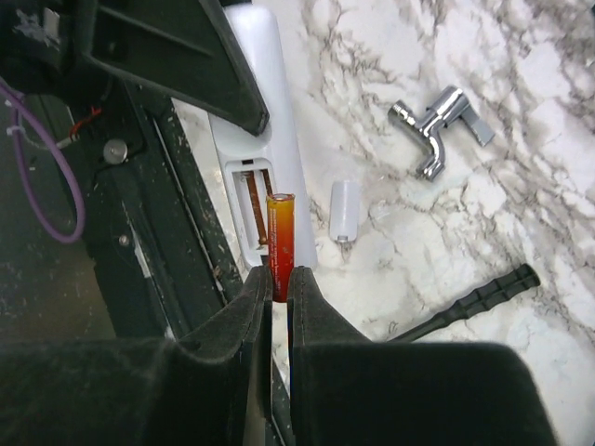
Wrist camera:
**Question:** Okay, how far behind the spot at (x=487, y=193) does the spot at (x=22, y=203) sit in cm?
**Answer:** Roughly 7.4 centimeters farther from the camera.

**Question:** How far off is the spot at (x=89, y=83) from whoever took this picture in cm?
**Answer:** The depth is 38.6 centimeters.

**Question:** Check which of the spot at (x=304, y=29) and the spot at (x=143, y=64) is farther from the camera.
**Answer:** It would be the spot at (x=304, y=29).

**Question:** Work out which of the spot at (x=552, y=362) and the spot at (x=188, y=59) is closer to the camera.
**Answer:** It's the spot at (x=188, y=59).

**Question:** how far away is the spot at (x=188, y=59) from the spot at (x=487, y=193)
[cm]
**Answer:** 30.4 centimeters

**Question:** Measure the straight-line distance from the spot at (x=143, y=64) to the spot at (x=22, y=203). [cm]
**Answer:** Around 37.0 centimeters.

